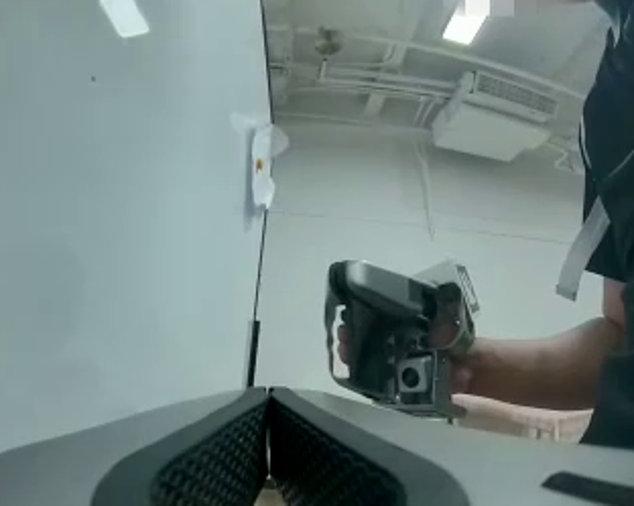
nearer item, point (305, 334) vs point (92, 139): point (92, 139)
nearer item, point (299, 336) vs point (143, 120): point (143, 120)
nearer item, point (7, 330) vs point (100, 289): point (7, 330)
